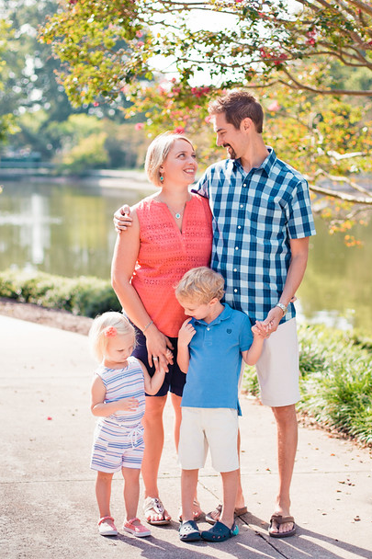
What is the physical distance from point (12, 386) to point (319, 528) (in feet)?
10.1

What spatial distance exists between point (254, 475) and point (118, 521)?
3.33 ft

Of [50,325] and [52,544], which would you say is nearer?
[52,544]

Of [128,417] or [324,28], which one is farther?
[324,28]

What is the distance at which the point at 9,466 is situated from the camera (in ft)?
14.8

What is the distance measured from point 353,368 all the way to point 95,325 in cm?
326

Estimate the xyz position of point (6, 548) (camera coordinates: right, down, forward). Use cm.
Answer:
(-74, 112, 350)

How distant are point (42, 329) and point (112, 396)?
17.8 feet

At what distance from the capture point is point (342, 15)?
5.72 meters

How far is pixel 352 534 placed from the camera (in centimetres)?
384

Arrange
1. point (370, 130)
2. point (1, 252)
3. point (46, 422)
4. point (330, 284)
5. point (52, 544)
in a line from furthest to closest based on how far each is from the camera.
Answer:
point (1, 252), point (330, 284), point (370, 130), point (46, 422), point (52, 544)

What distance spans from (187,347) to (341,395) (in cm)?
240

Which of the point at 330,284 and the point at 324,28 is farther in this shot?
the point at 330,284

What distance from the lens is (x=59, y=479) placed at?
4368mm

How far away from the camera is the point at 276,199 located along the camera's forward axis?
3.80m

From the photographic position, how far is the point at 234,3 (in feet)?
19.3

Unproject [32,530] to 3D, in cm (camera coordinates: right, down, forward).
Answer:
(-67, 110, 370)

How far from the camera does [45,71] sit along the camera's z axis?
8032 centimetres

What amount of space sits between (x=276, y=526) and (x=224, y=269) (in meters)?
1.19

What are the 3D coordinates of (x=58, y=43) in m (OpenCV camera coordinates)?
(-1.07, -1.98, 7.15)

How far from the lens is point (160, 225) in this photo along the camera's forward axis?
12.5 feet

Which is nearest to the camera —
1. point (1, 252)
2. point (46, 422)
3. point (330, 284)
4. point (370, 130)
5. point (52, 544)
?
point (52, 544)

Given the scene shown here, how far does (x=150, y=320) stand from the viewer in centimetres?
382
